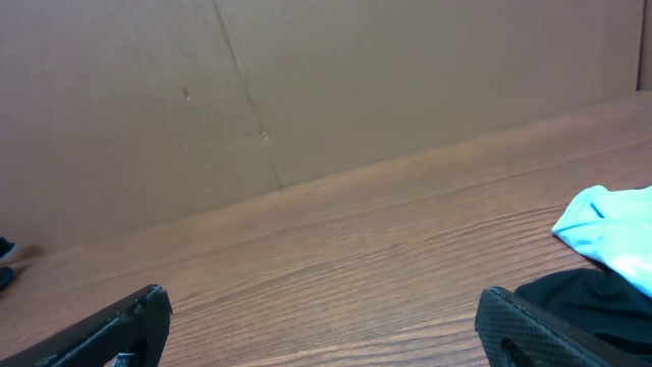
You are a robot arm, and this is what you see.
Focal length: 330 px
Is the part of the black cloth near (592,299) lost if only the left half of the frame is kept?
Yes

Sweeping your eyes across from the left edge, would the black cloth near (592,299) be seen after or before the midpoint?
After

